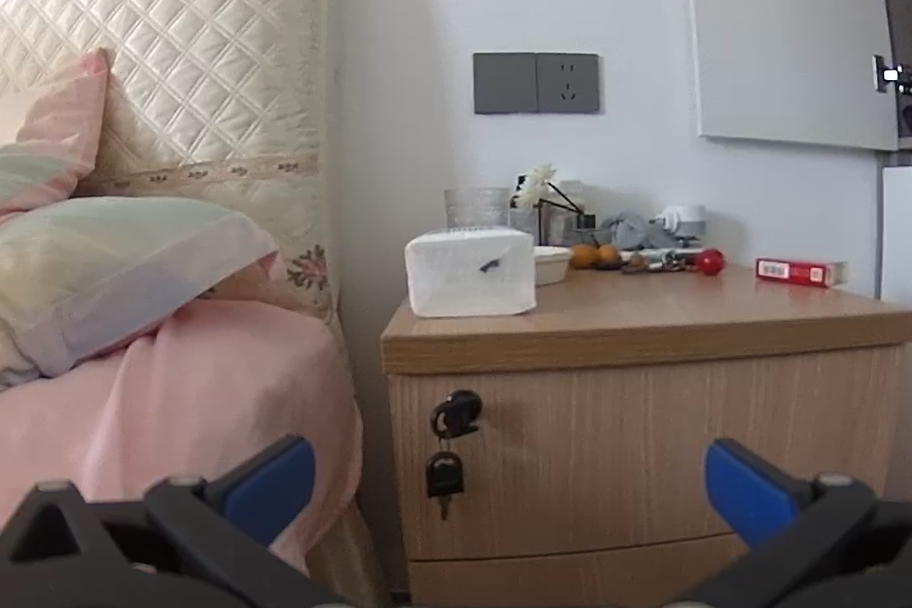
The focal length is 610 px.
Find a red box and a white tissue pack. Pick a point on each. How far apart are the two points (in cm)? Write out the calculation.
Red box: at (802, 272), depth: about 53.9 cm
White tissue pack: at (470, 272), depth: about 41.4 cm
Offset in the image plane: about 30.8 cm
Depth offset = 53.9 - 41.4 = 12.5 cm
Straight-line distance = sqrt(offset in the image plane^2 + depth offset^2) = sqrt(30.8^2 + 12.5^2) = 33.2 cm
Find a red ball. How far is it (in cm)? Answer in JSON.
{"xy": [711, 261], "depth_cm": 62.0}
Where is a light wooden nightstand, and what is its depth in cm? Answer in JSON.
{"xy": [645, 460], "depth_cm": 40.2}
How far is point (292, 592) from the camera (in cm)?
6.4
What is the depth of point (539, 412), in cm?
39.0
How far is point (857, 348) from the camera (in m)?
0.403
